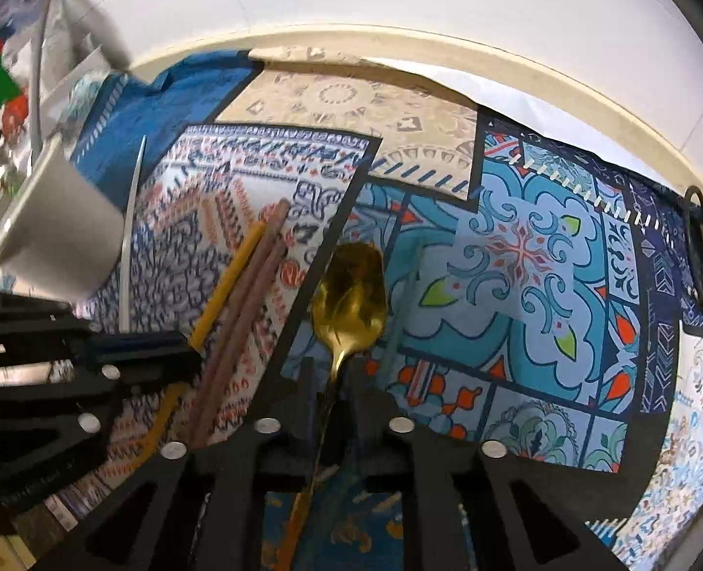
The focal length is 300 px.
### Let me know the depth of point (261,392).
127 millimeters

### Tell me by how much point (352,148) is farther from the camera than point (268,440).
112 millimeters

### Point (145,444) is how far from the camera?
116 millimeters

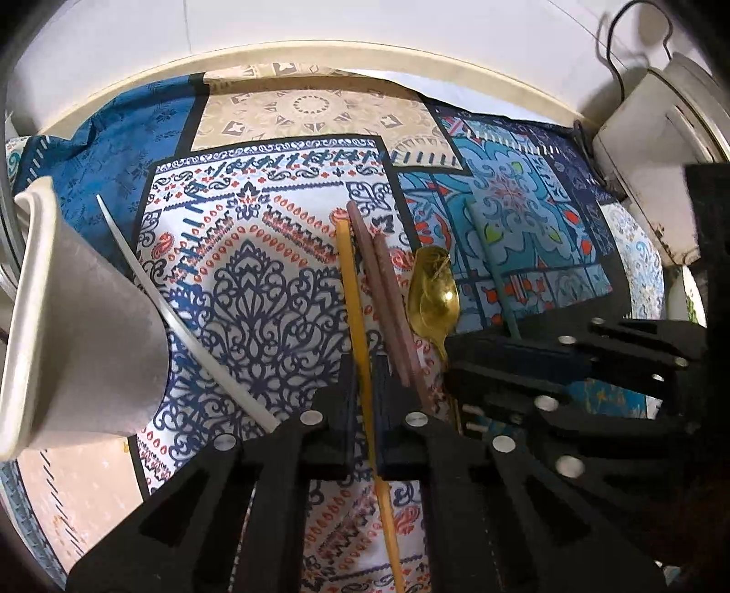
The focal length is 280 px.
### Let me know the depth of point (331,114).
193 millimeters

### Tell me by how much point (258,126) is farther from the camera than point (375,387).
78 millimeters

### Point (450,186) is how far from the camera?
185 millimeters

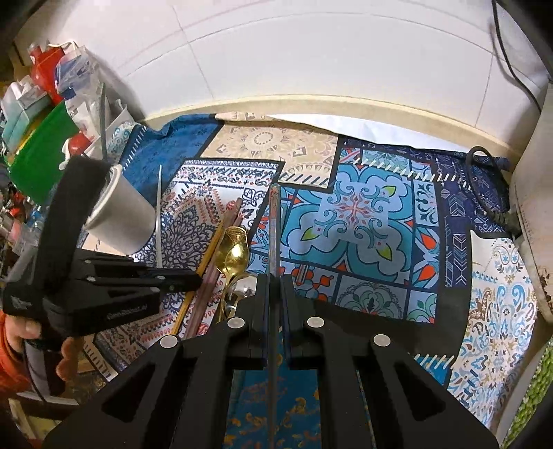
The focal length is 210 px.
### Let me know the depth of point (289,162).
263 millimeters

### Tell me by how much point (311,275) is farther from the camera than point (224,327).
110 millimeters

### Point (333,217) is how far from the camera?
209 millimeters

